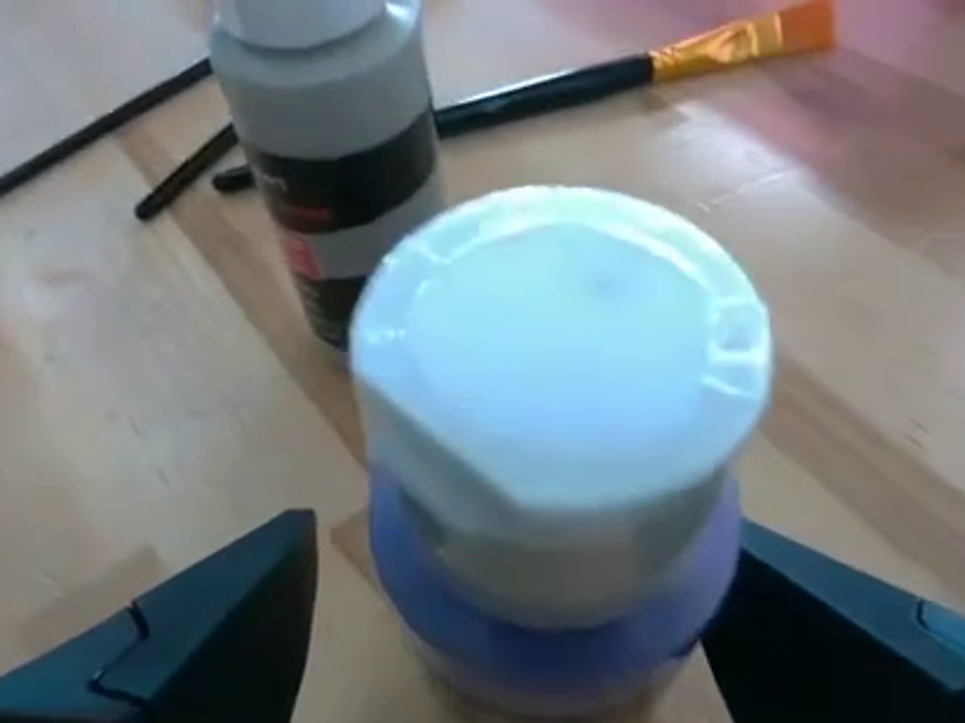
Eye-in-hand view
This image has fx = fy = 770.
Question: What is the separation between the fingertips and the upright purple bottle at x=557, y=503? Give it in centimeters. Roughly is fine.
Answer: Approx. 6 cm.

